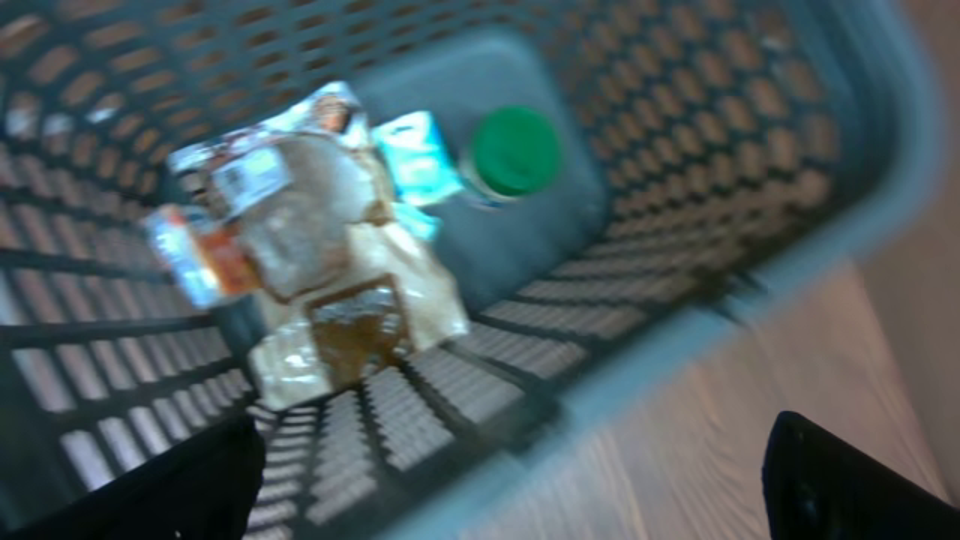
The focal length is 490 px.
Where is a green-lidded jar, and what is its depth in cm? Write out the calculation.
Location: (512, 159)
Endpoints: (493, 113), (526, 195)
Apparent size = √((526 − 493)² + (195 − 113)²) = 88 px
True size ≈ 6.6 cm
Distance from the camera = focal length × true size / apparent size = 490 × 6.6 / 88 = 36.8 cm
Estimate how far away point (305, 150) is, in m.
0.382
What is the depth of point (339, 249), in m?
0.378
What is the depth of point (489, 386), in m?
0.241
